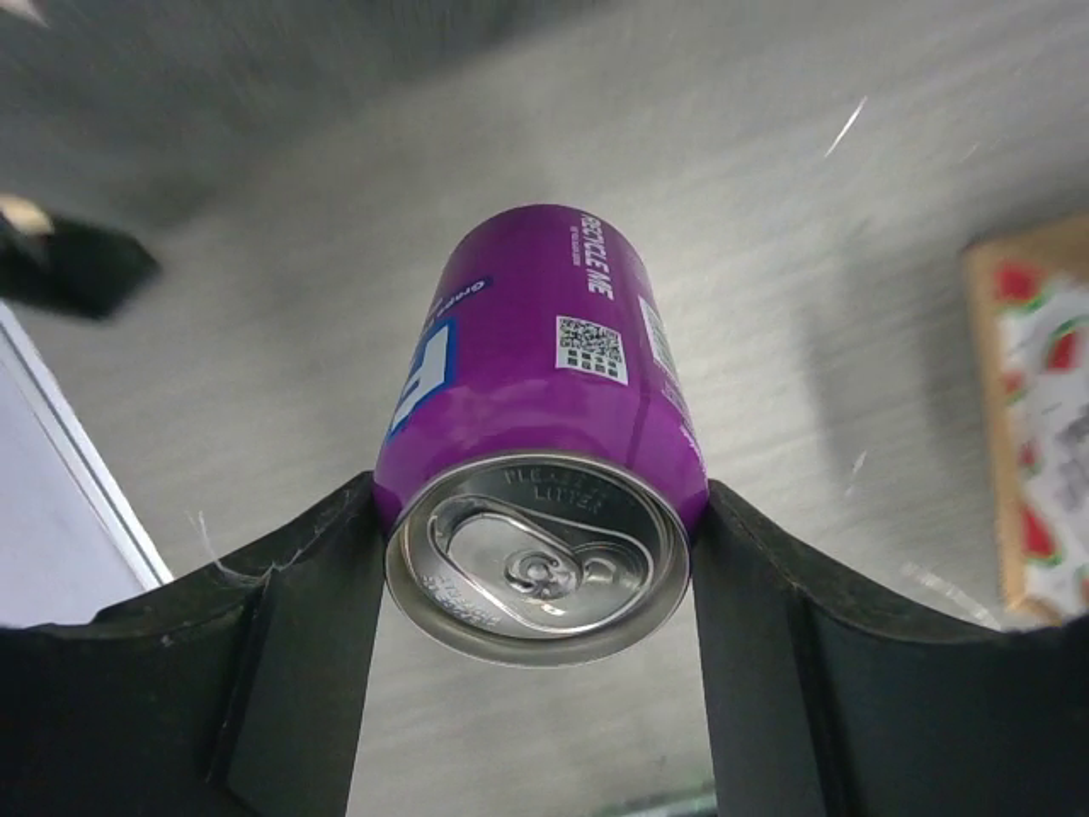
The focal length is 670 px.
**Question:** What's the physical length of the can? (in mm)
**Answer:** 104

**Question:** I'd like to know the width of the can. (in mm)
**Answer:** 58

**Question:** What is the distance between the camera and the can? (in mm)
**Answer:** 107

